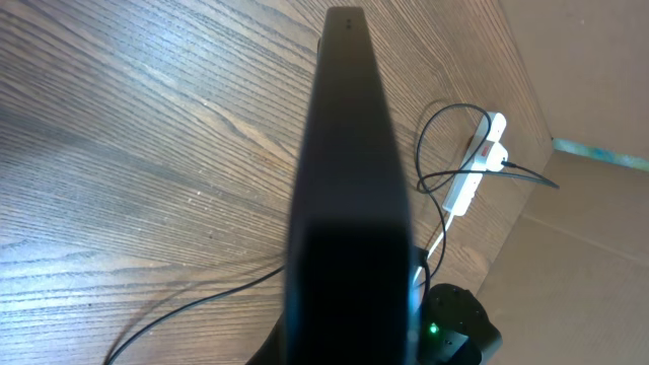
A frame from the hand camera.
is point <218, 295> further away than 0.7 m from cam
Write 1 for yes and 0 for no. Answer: 0
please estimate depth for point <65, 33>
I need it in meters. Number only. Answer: 0.226
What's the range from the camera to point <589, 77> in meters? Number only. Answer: 0.602
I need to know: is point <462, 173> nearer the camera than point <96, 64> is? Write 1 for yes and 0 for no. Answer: 0
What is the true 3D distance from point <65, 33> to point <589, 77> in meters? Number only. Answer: 0.771
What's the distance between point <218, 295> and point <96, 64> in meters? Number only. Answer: 0.265
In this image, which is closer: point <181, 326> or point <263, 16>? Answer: point <263, 16>
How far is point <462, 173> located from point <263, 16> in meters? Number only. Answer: 0.473
